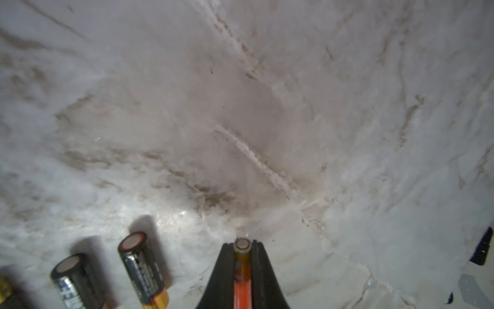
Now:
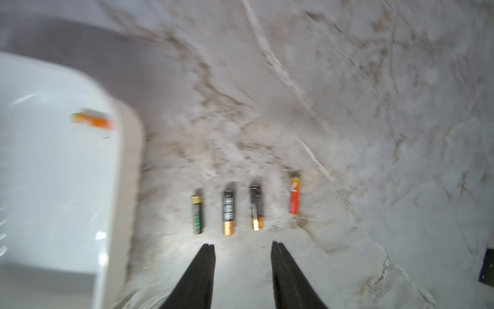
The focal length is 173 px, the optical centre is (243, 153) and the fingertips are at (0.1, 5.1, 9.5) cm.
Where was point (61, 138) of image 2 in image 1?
out of view
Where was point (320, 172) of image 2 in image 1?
[272, 186]
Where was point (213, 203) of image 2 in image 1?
[48, 288]
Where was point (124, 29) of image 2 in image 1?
out of view
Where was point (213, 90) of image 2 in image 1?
out of view
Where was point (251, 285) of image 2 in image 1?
out of view
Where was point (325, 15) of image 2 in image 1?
out of view
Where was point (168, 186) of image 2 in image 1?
out of view
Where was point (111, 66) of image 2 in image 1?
out of view
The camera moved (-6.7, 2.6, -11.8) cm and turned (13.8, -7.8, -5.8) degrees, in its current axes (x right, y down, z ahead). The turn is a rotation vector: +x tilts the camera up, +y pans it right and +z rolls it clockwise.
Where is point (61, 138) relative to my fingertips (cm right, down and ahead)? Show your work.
In image 1: out of view, so can't triangulate
Estimated depth ≈ 19.1 cm
Right of the camera = (x - centre x) * depth / focal length = (61 - 243) * 19.1 / 173 = -20.1 cm
Down from the camera = (y - centre y) * depth / focal length = (138 - 153) * 19.1 / 173 = -1.7 cm
Offset = (right, down, depth) - fingertips = (-20.1, -1.7, 19.1) - (0.1, 5.1, 9.5) = (-20.2, -6.8, 9.6) cm
Between the fingers? no
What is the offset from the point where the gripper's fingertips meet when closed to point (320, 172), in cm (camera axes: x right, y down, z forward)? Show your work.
In image 1: (272, 186)
Lens distortion: small
Without the rotation = (272, 186) rotated by (-13.8, 7.8, 5.8) degrees = (294, 239)
Disparity in y = 239 - 172 = 67 px
Pixels from centre = 239 - 153 = 86 px
Depth = (focal length * move down - pixels from centre * move ahead) / disparity = (173 * 2.6 - 86 * (-11.8)) / 67 = (449.8 - (-1014.8)) / 67 = 1464.6 / 67 = 21.9 cm
Right of the camera = (x - centre x) * depth / focal length = (320 - 243) * 21.9 / 173 = 9.7 cm
Down from the camera = (y - centre y) * depth / focal length = (172 - 153) * 21.9 / 173 = 2.4 cm
Offset = (right, down, depth) - fingertips = (9.7, 2.4, 21.9) - (0.1, 5.1, 9.5) = (9.6, -2.7, 12.4) cm
Between the fingers? no
